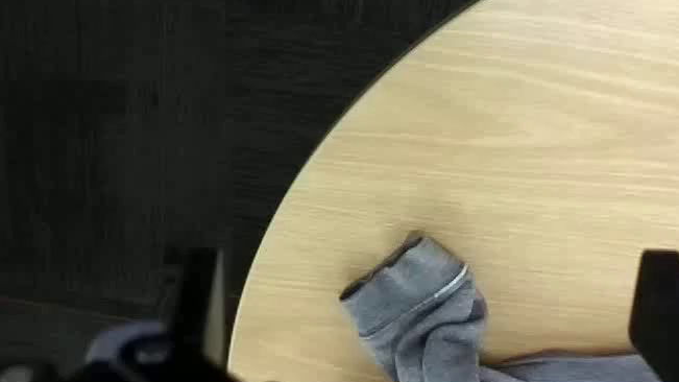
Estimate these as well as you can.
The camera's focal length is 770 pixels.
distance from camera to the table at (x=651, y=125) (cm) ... 55.5
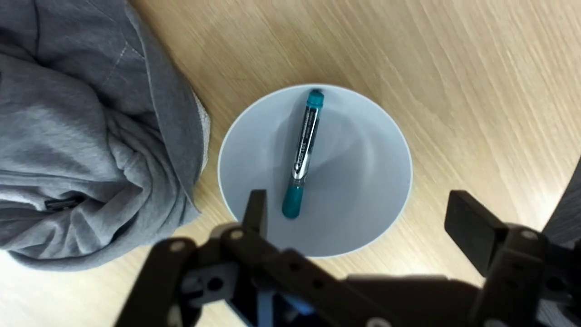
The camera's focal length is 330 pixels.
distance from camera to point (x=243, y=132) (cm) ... 29.3
